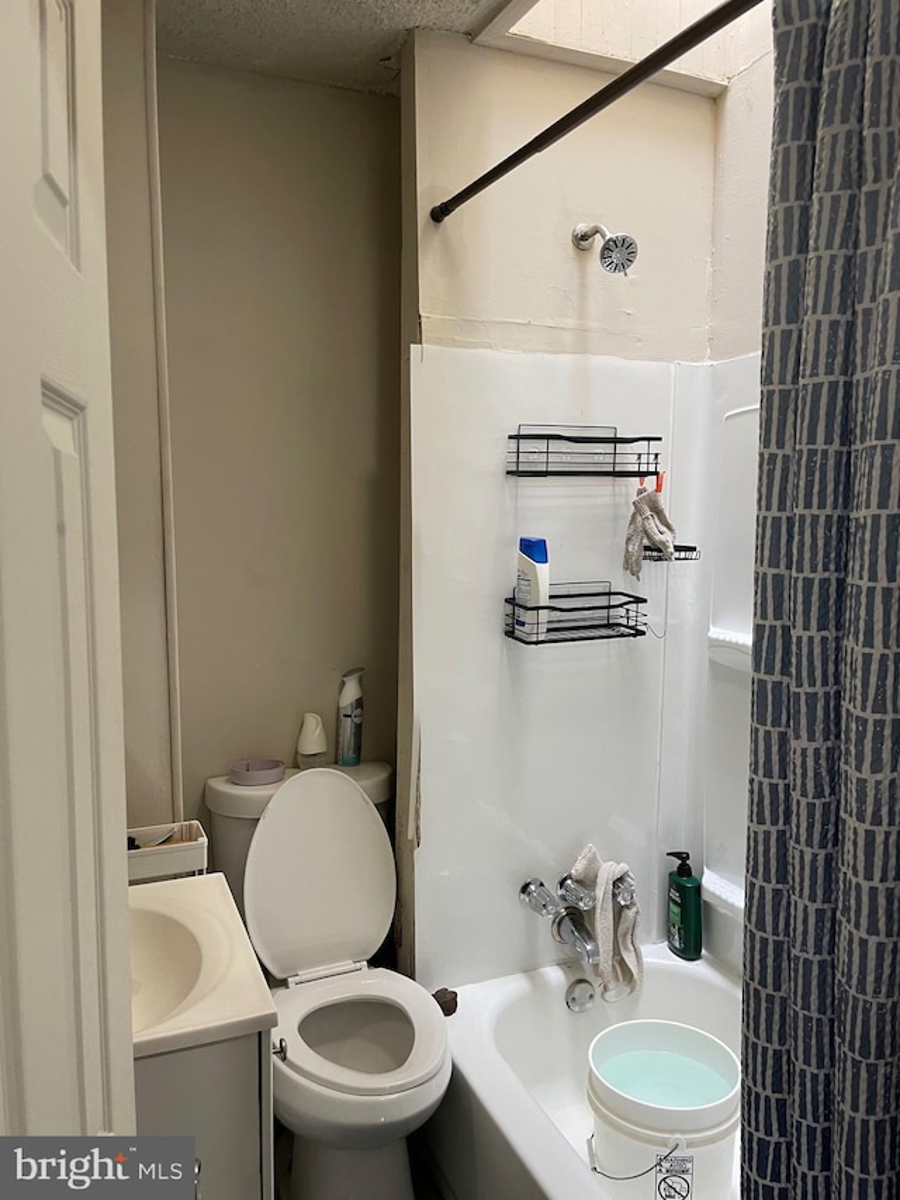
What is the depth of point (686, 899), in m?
2.246
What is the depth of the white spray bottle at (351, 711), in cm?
220.7
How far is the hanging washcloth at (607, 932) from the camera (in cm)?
215.0
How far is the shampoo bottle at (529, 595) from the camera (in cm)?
201.0
